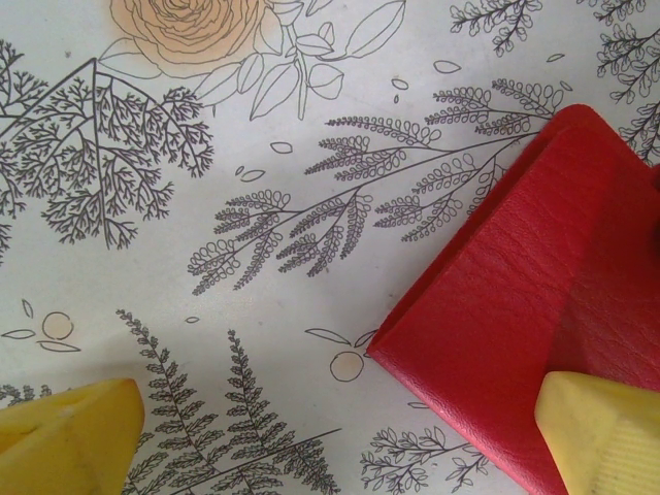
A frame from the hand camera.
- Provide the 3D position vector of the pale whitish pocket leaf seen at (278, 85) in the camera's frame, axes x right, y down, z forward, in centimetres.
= (-1.4, -4.2, 10.2)
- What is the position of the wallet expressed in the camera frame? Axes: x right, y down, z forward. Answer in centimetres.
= (4.8, 0.9, 9.0)
